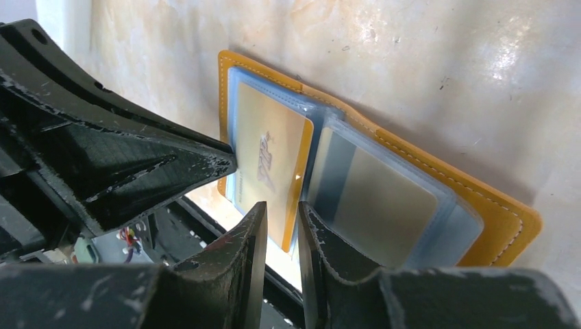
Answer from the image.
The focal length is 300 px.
**From this vantage point, how far off is point <33, 99>? A rough figure will do.**
Looks like 12 centimeters.

**Using depth, how far is point <377, 226> from point <162, 102>? A rough figure will do.**
Roughly 20 centimeters in a straight line.

**Distance from camera to point <162, 102> minus distance to point <491, 147>: what is it? A rough figure will do.**
About 15 centimeters.

**What's the z-distance of point <461, 27> from the camera? A rough figure will do.**
9 centimeters or so.

**What is the Euclidean distance between point <491, 147> and point <552, 54>? A rough figure will do.**
It's about 3 centimeters.

